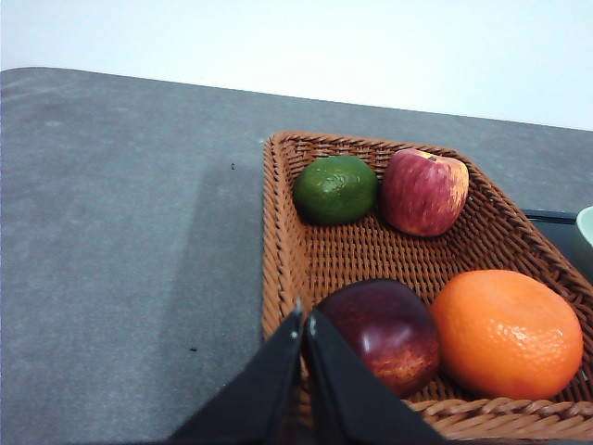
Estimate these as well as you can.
- I need to know if the large orange fruit @ (507, 332) is closer than 10 in to the camera. Write 1 for yes and 0 for no.
- 1
- How far off is pixel (243, 172) from whoever took this picture?
- About 18 in
- What is the distance between the red-yellow apple @ (424, 193) and the basket @ (371, 260), measured point to point?
- About 3 in
- i need the depth for the green lime-like fruit @ (335, 189)
- About 13 in
